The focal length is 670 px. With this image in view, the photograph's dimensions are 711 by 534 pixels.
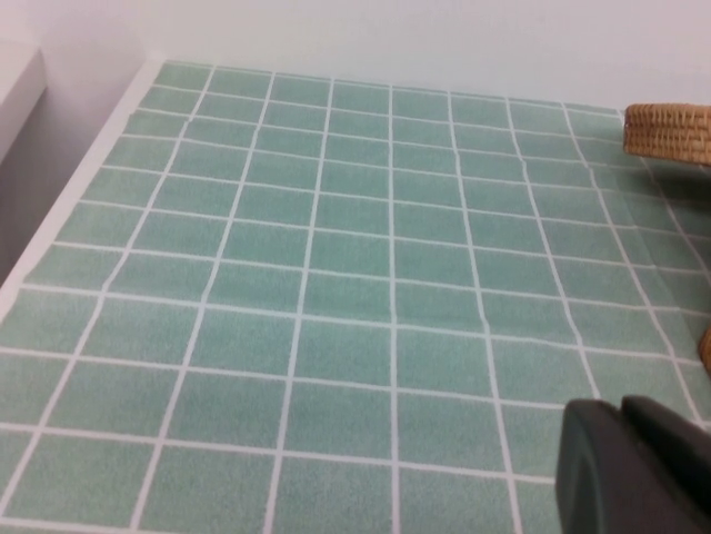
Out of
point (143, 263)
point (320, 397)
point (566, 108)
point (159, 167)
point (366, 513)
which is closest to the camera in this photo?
point (366, 513)

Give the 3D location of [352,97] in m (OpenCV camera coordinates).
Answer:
(0.001, -0.153, 0.575)

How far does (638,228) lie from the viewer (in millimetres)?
452

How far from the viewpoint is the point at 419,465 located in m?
0.272

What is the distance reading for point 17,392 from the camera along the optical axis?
0.278 m

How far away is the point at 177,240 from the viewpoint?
37.6 centimetres

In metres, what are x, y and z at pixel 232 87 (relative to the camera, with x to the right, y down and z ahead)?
(-0.098, -0.156, 0.558)

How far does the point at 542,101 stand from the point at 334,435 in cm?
43.5

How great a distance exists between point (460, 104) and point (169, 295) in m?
0.356

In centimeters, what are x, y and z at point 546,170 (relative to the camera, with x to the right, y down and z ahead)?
(14.7, -7.9, 50.8)

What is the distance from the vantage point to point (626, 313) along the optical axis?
14.72 inches

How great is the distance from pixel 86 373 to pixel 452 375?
0.537ft

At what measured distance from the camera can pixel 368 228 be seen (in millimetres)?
411

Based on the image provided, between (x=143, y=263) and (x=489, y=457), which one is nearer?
(x=489, y=457)

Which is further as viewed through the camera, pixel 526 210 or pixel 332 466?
pixel 526 210

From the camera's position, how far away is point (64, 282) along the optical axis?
0.337 meters

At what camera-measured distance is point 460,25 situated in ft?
1.844

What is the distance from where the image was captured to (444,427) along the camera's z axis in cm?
28.9

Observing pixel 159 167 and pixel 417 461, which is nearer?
pixel 417 461

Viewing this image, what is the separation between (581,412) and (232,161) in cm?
38.4

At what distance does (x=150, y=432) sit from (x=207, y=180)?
206 mm

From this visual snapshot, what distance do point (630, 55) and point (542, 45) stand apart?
0.078 m

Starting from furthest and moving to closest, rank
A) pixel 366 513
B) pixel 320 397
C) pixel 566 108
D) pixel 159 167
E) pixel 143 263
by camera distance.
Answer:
pixel 566 108 > pixel 159 167 > pixel 143 263 > pixel 320 397 > pixel 366 513
